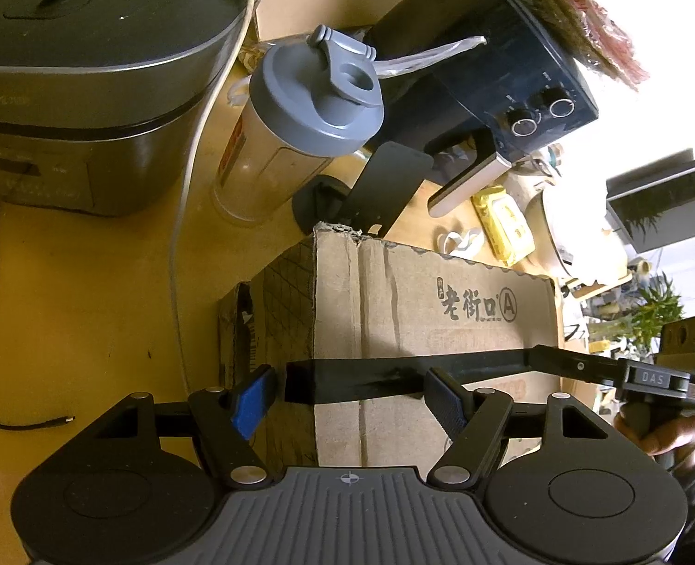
**Question:** Any brown corrugated cardboard box in view? (yes/no)
**Answer:** yes

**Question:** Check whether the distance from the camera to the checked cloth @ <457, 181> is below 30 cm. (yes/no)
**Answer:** This photo doesn't show any checked cloth.

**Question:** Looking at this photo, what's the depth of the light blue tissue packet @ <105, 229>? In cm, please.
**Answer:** This photo doesn't show any light blue tissue packet.

**Question:** Looking at this photo, is the point at <468, 30> farther from the camera than the point at <142, 63>? (yes/no)
**Answer:** yes

